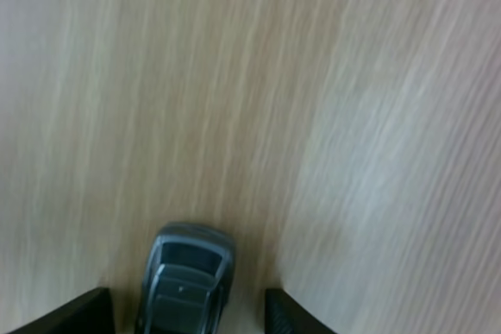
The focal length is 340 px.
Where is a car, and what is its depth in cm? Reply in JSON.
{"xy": [187, 280], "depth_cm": 9.5}
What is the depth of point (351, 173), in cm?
9.5
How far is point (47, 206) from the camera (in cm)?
9.8
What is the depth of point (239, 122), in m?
0.091
